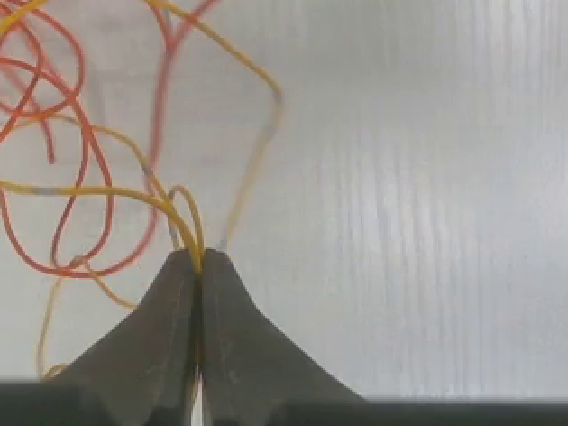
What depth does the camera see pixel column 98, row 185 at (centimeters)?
Roughly 25.5 centimeters.
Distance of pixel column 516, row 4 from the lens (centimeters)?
Roughly 21.4 centimeters.
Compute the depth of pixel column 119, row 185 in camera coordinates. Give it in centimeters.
Roughly 25.3 centimeters.
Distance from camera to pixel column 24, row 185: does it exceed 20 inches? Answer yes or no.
No.
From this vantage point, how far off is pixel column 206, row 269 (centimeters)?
Roughly 12.8 centimeters.
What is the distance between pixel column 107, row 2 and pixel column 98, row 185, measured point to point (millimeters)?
Roughly 66 millimeters.
